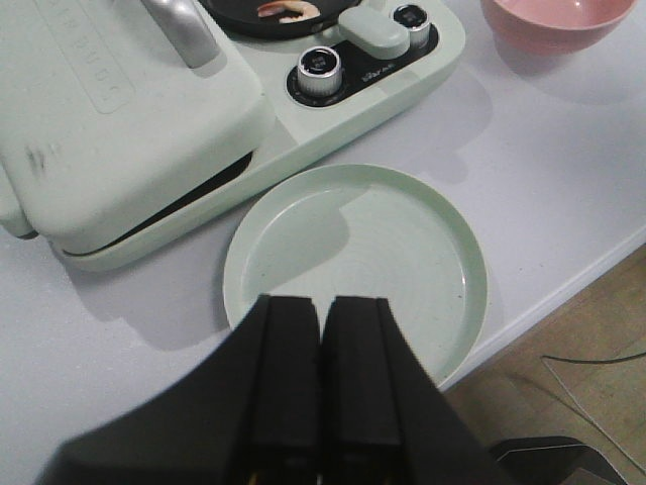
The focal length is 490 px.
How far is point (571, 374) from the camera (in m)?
1.07
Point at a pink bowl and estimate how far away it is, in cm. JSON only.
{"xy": [537, 25], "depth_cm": 40.8}
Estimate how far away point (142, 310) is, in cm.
36.0
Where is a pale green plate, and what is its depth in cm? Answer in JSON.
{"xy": [341, 229], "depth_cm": 37.9}
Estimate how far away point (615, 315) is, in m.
1.13
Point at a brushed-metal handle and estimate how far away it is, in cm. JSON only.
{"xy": [178, 17], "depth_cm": 28.7}
